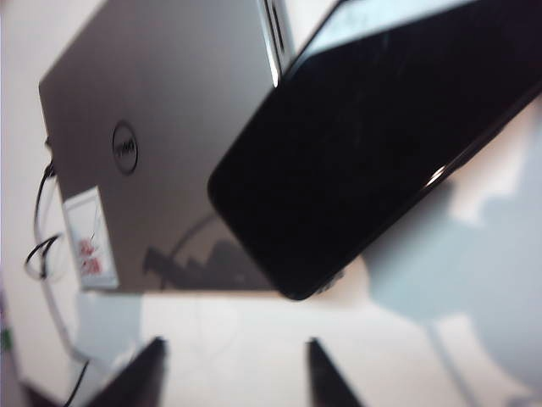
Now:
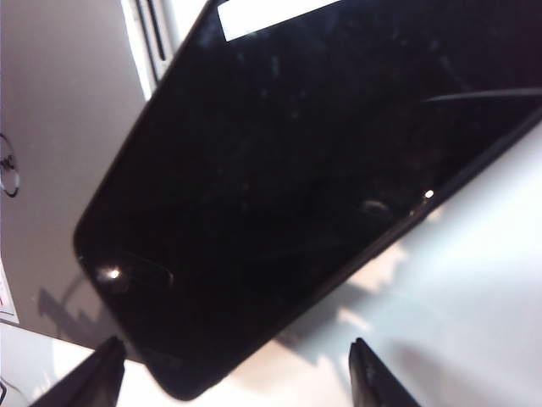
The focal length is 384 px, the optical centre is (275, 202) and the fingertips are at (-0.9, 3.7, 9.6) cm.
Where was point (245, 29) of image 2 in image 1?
[364, 26]
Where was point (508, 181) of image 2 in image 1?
out of view
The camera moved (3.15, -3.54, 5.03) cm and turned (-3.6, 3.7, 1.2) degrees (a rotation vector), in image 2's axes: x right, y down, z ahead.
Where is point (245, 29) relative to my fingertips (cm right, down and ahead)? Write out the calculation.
Match in image 1: (364, 26)
Lens distortion: small
Without the rotation = (364, 26) rotated by (3.6, -3.7, -1.2) degrees = (337, -3)
Disparity in x = 337 - 245 = 92 px
Pixels from centre = 337 - 275 = 62 px
Depth = (focal length * move right - pixels from centre * move ahead) / disparity = (384 * 3.15 - 62 * 5.03) / 92 = (1209.6 - 311.86) / 92 = 897.74 / 92 = 9.8 cm
Right of the camera = (x - centre x) * depth / focal length = (245 - 275) * 9.8 / 384 = -0.8 cm
Down from the camera = (y - centre y) * depth / focal length = (29 - 202) * 9.8 / 384 = -4.4 cm
Offset = (right, down, depth) - fingertips = (-0.8, -4.4, 9.8) - (-0.9, 3.7, 9.6) = (0.1, -8.1, 0.2) cm
Between the fingers? no
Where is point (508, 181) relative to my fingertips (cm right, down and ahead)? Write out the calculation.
Match in image 1: out of view, so can't triangulate
Depth ~ 9.0 cm
Right of the camera = (x - centre x) * depth / focal length = (508 - 275) * 9.0 / 384 = 5.5 cm
Down from the camera = (y - centre y) * depth / focal length = (181 - 202) * 9.0 / 384 = -0.5 cm
Offset = (right, down, depth) - fingertips = (5.5, -0.5, 9.0) - (-0.9, 3.7, 9.6) = (6.4, -4.2, -0.6) cm
Between the fingers? no
